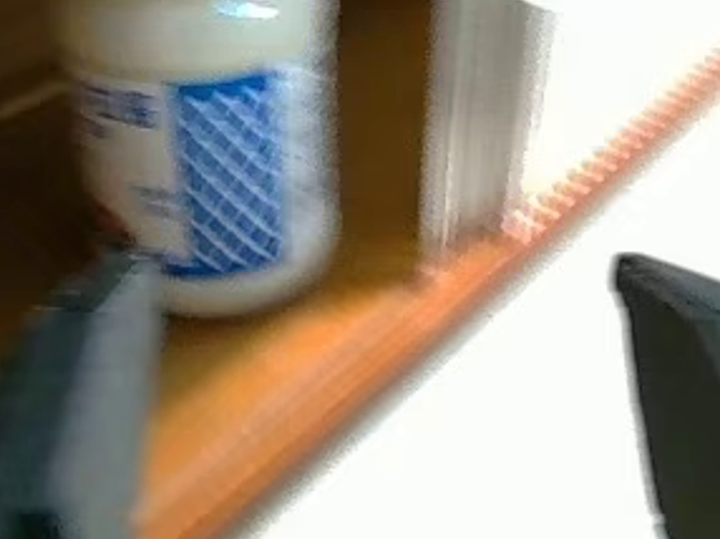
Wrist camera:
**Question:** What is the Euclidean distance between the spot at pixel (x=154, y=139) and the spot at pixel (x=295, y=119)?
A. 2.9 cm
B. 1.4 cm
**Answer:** A. 2.9 cm

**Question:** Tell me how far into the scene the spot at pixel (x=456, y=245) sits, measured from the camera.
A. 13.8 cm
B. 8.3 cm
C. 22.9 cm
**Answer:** C. 22.9 cm

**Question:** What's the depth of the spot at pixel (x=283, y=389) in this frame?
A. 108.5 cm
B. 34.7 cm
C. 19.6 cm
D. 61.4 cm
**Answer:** C. 19.6 cm

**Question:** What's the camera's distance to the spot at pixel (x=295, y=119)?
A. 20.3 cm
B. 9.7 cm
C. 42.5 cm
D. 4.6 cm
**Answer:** A. 20.3 cm

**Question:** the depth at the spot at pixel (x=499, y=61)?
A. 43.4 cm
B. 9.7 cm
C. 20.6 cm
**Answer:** C. 20.6 cm

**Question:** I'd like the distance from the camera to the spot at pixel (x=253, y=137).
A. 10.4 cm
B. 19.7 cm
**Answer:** B. 19.7 cm

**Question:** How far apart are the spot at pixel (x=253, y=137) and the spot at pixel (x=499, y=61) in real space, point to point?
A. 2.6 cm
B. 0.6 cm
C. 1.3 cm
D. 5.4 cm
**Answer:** D. 5.4 cm

